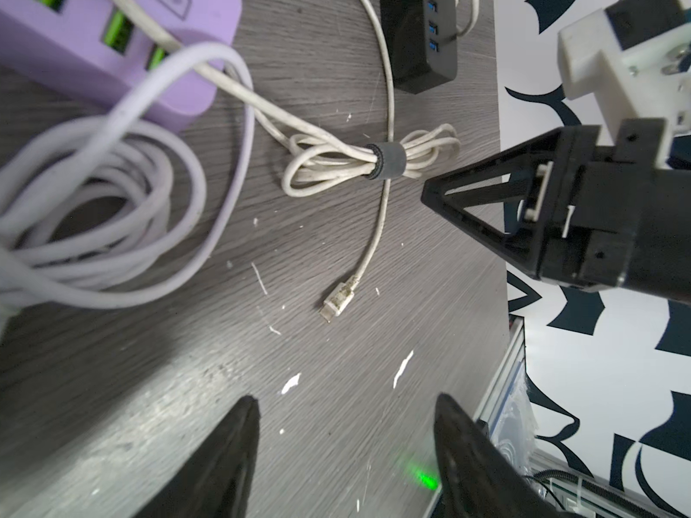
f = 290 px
Give me the range from the camera to the point at x=426, y=259. Use cm.

25.5 centimetres

Estimate, in the real 3D scene, the distance from the point at x=429, y=428 to the point at x=399, y=51. Use cm.

29.4 centimetres

Based on this photo, what's the distance between the point at x=673, y=416 and the point at x=88, y=99 in cm?

69.0 centimetres

Guess how far the point at x=429, y=428 is from the lens. Use cm.

27.8 centimetres

What depth does the camera see the point at x=88, y=99 at in cm?

8.3 centimetres

The point at x=673, y=416 or the point at x=399, y=51: which one is nearer the camera?

The point at x=399, y=51

